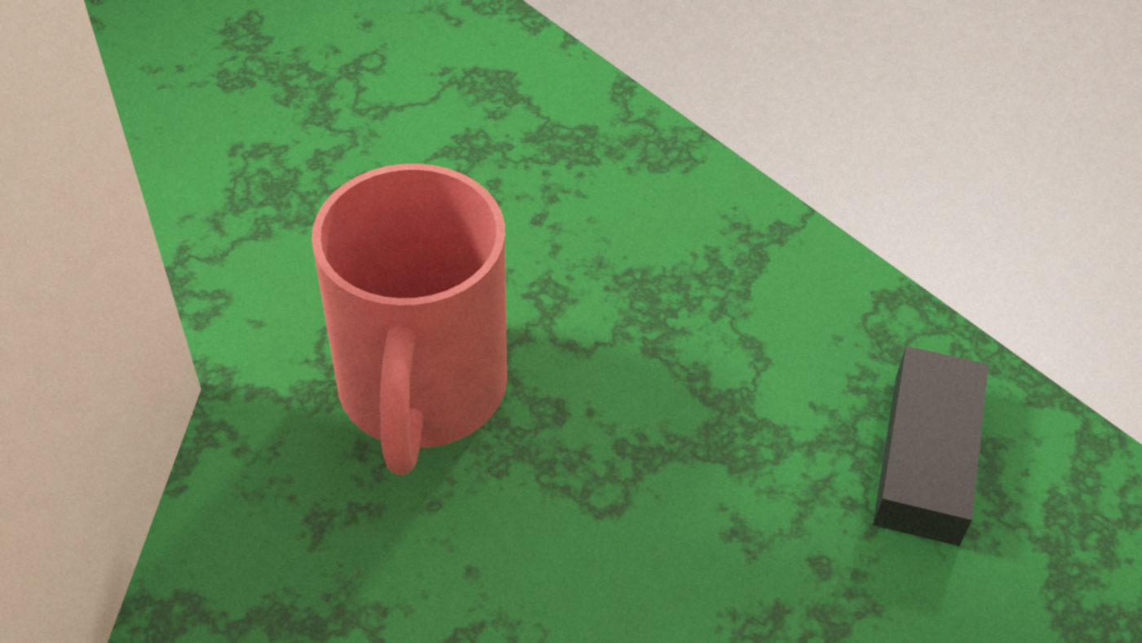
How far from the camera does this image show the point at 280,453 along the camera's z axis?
0.55 m

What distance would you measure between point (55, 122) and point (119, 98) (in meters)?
0.28

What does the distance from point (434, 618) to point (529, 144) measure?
0.25 meters

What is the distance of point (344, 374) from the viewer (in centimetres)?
53.3

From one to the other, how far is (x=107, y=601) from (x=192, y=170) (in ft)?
0.74

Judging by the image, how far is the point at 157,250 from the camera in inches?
19.57

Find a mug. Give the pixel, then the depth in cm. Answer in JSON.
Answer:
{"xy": [436, 334], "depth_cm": 49.7}

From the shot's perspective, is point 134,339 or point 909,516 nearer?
point 134,339

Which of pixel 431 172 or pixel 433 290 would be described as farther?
pixel 433 290

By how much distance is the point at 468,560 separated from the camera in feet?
1.70

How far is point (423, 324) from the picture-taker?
490 mm

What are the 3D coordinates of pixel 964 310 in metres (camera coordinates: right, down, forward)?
(0.510, -0.014, 1.810)

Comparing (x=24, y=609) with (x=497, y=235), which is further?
(x=497, y=235)

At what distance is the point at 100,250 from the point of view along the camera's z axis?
448 mm

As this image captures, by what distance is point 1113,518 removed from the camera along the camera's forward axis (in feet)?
1.76

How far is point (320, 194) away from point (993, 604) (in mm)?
336

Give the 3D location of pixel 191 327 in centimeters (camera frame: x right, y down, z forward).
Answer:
(-15.9, 0.3, 58.4)

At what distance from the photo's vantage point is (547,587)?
1.680 ft
